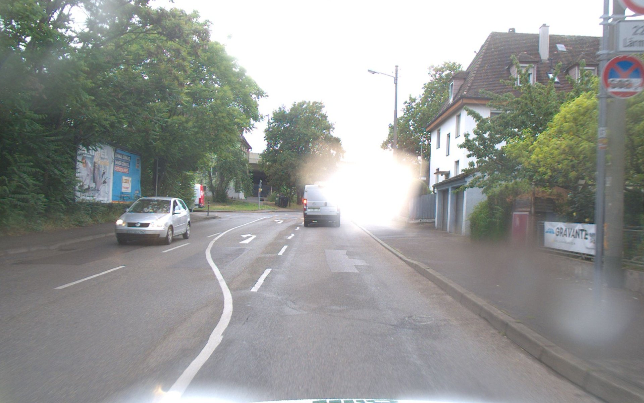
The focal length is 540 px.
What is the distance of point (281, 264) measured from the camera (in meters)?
12.7

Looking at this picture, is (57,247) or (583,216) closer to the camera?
(583,216)

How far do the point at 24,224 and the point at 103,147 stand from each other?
8.11m

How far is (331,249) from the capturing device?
54.1ft

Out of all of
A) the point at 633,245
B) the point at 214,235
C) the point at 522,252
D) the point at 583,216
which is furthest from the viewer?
the point at 214,235

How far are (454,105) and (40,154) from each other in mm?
24759

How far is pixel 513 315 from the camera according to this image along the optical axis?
6.59 meters

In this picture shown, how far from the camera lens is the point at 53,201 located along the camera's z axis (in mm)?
18972

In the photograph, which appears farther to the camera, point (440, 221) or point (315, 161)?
point (315, 161)

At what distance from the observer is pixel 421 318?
720cm

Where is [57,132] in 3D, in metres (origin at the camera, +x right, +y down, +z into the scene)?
(-9.72, -2.27, 19.50)

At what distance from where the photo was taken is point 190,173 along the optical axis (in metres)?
34.2

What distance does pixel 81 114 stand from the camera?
59.0 ft

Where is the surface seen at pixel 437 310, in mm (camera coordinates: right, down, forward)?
(1562, 1510, 7672)

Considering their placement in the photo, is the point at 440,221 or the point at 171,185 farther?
the point at 171,185

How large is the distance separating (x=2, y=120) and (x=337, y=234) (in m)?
13.1

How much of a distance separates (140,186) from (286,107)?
1930 inches

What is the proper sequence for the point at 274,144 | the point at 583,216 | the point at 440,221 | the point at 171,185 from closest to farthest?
the point at 583,216
the point at 440,221
the point at 171,185
the point at 274,144

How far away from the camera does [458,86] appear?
37772mm

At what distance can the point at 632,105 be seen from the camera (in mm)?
9667

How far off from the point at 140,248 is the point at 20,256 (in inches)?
155

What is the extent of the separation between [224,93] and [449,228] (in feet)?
42.2

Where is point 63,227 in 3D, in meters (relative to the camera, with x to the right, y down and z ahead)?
(-9.25, 0.96, 18.98)
